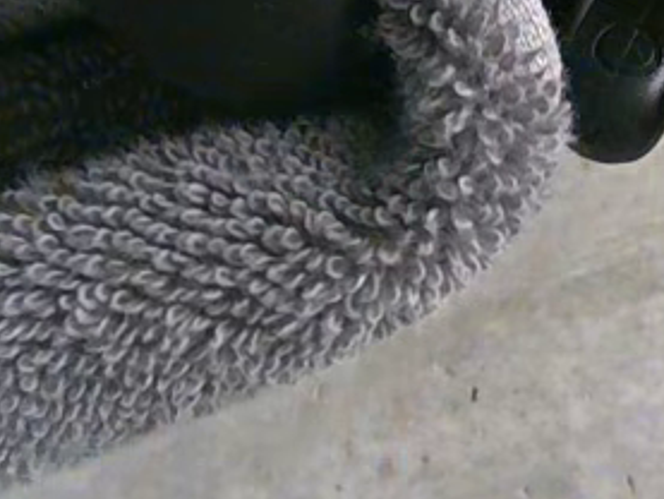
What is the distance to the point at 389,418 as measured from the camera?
676 mm

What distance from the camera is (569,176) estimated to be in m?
0.69

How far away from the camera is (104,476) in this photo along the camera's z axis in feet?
2.29

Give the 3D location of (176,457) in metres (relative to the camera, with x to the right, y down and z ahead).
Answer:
(-0.106, 0.144, 0.693)

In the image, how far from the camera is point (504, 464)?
2.156ft

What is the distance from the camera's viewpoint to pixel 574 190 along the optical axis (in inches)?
27.17

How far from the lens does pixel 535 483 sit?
0.65 m

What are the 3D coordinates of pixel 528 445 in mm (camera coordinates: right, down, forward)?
(137, 136, 657)

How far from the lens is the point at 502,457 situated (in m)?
0.66

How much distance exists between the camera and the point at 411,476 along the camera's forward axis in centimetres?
66.6

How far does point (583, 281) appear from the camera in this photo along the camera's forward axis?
2.212 ft
